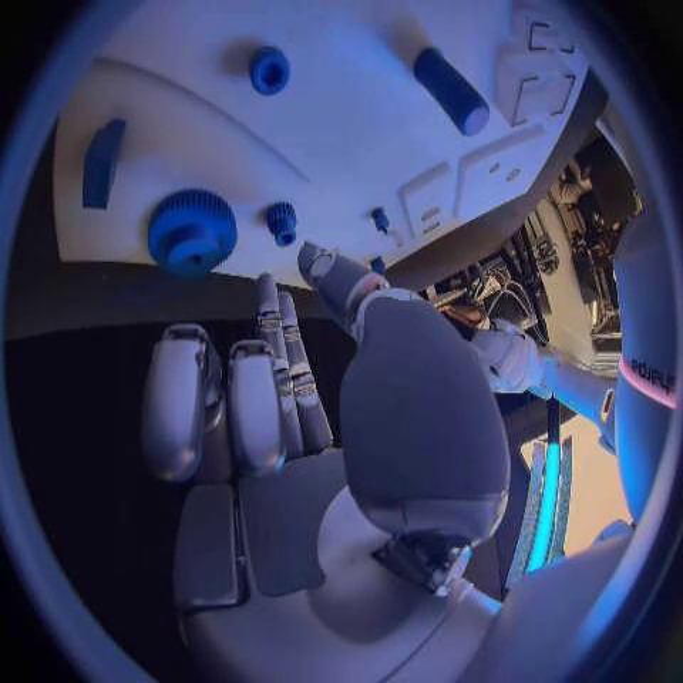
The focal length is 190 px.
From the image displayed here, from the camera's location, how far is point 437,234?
0.26m

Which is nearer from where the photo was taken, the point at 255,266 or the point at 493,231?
the point at 255,266

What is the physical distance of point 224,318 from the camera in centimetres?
26.3

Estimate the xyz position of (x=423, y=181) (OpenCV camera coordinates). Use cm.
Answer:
(8.2, -12.1, 14.6)

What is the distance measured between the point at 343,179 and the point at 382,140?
38mm

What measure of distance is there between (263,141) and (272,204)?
45 millimetres

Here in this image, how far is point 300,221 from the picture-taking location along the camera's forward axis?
5.94 inches

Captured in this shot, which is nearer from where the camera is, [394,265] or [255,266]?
[255,266]

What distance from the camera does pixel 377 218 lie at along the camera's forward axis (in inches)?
6.78

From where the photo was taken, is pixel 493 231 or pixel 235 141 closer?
pixel 235 141

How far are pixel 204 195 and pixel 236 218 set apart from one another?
3.3 centimetres

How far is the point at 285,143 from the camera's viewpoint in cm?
8.4

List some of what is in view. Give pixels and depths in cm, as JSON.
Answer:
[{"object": "blue gear", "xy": [192, 232], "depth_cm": 8.9}]

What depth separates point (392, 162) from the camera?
121mm

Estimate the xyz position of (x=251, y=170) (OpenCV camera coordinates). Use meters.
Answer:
(-0.051, -0.082, 0.091)

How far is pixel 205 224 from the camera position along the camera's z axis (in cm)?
9.4

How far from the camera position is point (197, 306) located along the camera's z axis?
204mm

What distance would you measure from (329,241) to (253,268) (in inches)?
3.24
